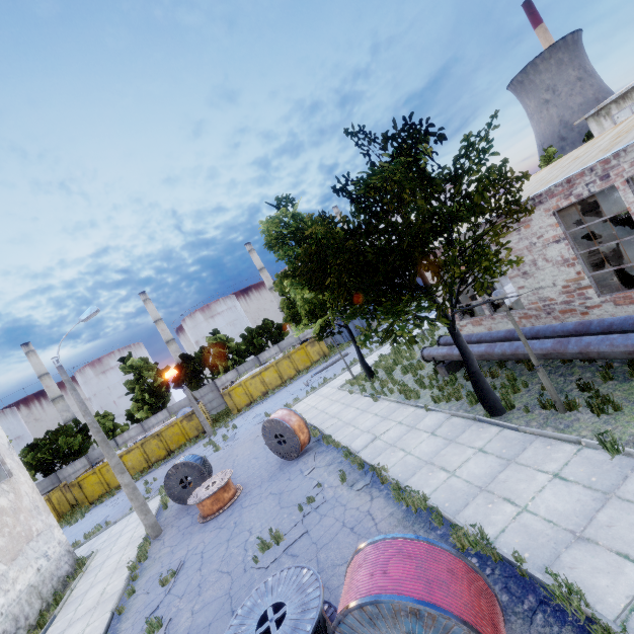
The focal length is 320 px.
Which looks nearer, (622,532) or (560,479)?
(622,532)

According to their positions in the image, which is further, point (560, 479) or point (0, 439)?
point (0, 439)

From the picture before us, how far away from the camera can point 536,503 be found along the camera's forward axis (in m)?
6.18

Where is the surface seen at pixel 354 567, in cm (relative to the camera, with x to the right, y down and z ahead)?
(51, 340, 441)

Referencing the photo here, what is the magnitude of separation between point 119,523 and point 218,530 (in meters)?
11.5

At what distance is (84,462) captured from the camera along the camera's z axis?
111 feet

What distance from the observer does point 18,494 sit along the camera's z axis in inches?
573

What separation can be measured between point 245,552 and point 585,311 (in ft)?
43.8

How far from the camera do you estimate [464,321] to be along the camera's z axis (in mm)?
16160

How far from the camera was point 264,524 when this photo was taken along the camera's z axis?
10.6m

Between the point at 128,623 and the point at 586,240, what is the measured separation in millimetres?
28549

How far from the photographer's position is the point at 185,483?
51.1 ft

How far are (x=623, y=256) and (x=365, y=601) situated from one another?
47.6 feet

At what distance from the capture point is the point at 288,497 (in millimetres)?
11354

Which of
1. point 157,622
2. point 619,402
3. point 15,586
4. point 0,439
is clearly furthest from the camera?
point 0,439

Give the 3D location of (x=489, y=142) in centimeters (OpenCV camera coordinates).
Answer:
(283, -286, 529)

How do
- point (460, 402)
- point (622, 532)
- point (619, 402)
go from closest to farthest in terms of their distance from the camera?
point (622, 532), point (619, 402), point (460, 402)

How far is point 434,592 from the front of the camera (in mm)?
3662

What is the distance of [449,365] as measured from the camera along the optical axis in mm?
13662

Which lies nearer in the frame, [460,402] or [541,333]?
[541,333]

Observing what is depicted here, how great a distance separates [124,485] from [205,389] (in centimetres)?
2448

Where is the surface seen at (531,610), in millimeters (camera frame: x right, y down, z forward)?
(3071, 4209, 4672)

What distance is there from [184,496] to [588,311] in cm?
1838
